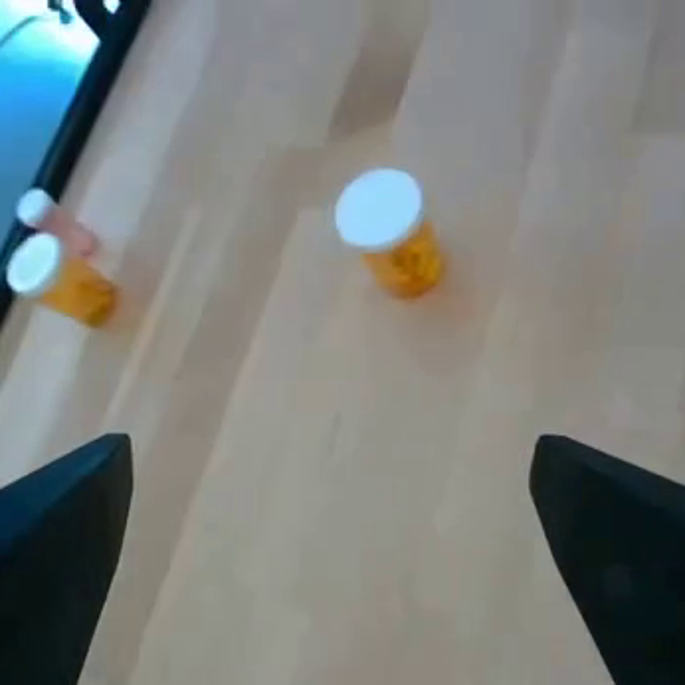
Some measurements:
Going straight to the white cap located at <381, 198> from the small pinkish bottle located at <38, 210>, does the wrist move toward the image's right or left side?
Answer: right
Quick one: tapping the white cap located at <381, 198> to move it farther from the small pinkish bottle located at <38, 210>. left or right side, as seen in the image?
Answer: left
